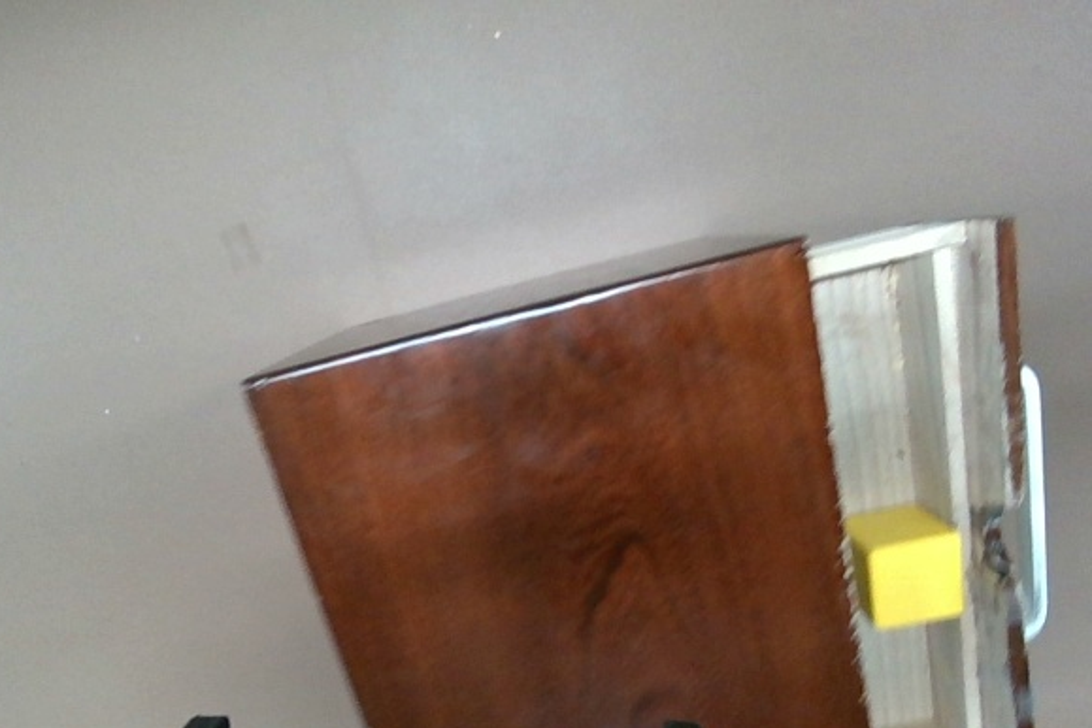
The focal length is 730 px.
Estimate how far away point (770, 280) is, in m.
0.309
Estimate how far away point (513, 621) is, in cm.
35.9
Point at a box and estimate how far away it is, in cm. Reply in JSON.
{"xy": [583, 604], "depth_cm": 35.5}
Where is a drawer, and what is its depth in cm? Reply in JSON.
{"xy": [913, 340], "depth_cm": 38.5}
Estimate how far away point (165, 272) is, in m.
0.523
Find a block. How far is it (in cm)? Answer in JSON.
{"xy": [904, 562], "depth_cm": 38.3}
